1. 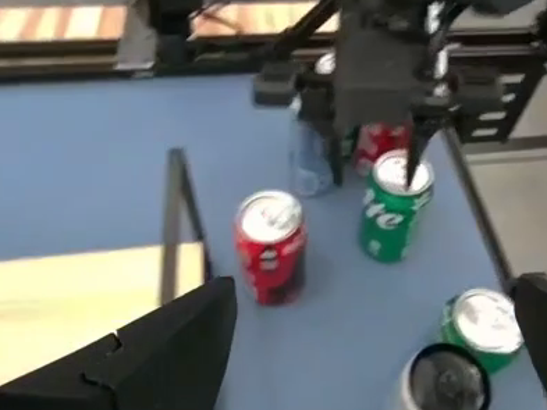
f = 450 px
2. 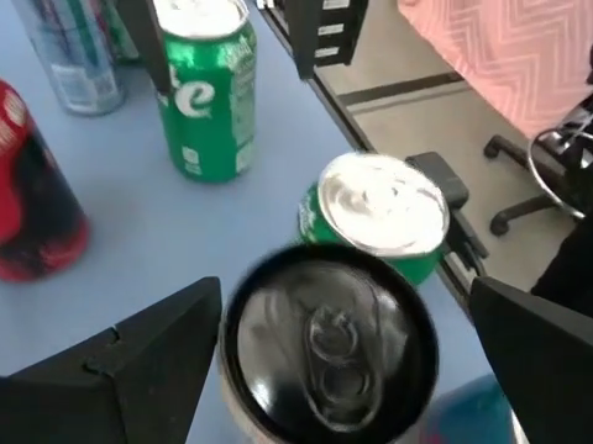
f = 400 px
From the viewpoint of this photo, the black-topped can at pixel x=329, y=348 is four inches away.
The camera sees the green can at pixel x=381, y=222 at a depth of seven inches.
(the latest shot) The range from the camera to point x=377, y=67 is sixty-nine inches.
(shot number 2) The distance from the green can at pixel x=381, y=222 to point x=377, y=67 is sixty-nine inches.
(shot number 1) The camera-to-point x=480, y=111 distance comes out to thirteen inches.
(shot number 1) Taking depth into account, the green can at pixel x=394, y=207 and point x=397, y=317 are five inches apart.
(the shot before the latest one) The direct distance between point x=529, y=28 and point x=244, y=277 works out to twenty-six inches.
